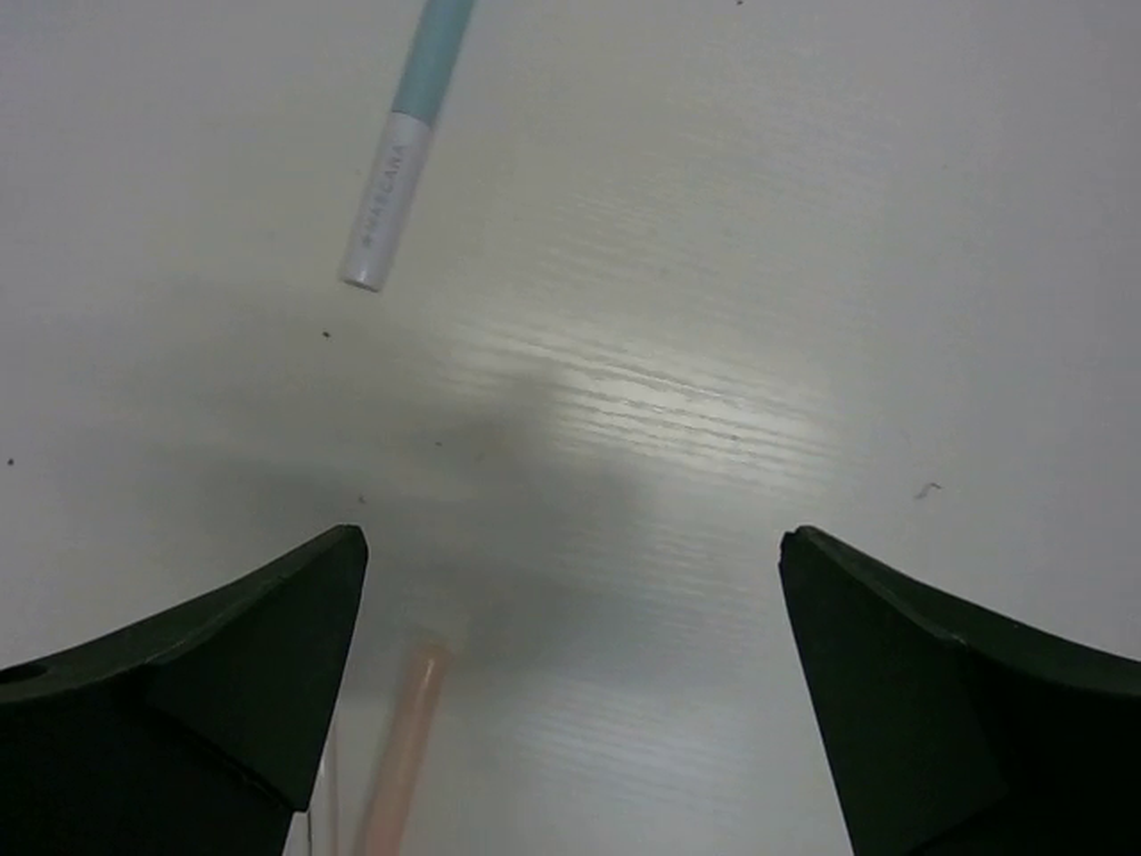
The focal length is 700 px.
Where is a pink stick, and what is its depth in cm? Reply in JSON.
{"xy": [403, 753], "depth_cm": 23.7}
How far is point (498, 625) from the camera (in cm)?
23.8
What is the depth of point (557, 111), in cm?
23.1
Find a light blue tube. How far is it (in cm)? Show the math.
Location: (405, 152)
Endpoints: (383, 133), (429, 148)
Size in the image = sqrt((429 - 383)^2 + (148 - 133)^2) = 48 px
Actual size ≈ 1.5 cm
Depth = focal length * actual size / size in the image = 700 * 1.5 / 48 = 21.9 cm
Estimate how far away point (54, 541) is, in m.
0.224
